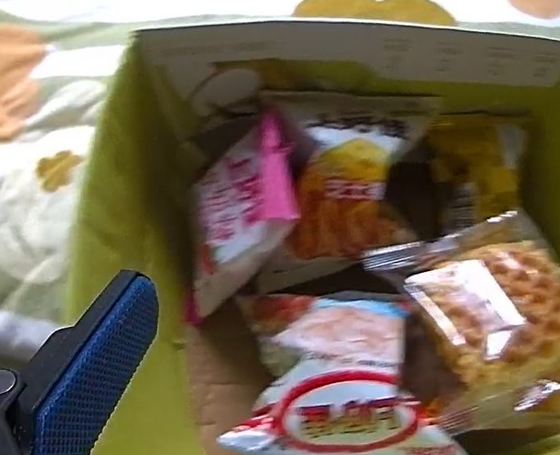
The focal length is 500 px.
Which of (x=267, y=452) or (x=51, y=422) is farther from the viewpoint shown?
(x=267, y=452)

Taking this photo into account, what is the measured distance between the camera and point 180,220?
1.116 ft

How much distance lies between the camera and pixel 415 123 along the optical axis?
30.6 centimetres

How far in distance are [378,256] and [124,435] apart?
0.17 metres

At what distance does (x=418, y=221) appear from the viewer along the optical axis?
345 millimetres

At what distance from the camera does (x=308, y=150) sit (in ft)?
0.95

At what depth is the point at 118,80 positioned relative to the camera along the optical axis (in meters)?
0.26

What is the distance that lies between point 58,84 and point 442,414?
2.096 feet

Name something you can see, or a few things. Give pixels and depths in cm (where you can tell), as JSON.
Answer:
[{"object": "red-and-white packet", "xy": [351, 420], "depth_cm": 21.6}, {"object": "clear waffle packet", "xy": [491, 322]}]

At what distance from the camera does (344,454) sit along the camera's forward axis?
8.51 inches

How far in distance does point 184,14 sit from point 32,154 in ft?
1.05

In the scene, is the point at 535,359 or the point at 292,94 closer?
the point at 535,359

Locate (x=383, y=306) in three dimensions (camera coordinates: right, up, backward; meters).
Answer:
(0.054, -0.043, -0.264)

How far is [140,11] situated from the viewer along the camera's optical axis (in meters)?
0.72

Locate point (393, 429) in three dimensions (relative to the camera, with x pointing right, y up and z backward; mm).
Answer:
(48, -95, -215)

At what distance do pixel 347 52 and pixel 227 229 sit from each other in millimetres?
129

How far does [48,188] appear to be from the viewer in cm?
57.0

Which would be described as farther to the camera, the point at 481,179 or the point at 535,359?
the point at 481,179
